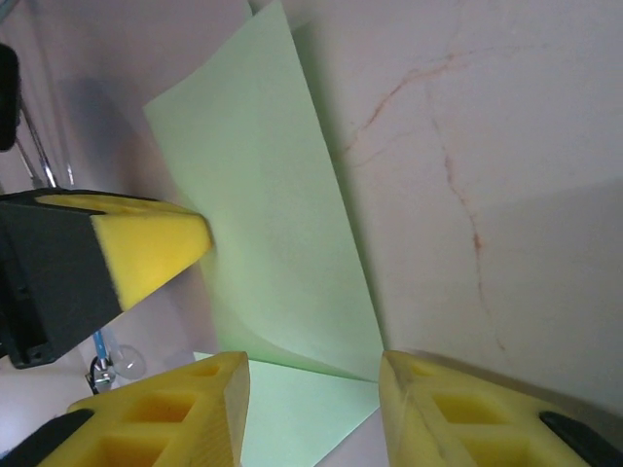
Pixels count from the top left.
camera depth of the spot at (x=82, y=102): 0.21 m
the spot at (x=82, y=102) distance from the spot at (x=404, y=299): 0.21 m
the spot at (x=272, y=354) distance from lens: 0.15 m
farthest of the spot at (x=220, y=56) and the spot at (x=251, y=297): the spot at (x=251, y=297)
the spot at (x=404, y=299) depth (from camera): 0.09 m
the spot at (x=594, y=255) depth: 0.06 m
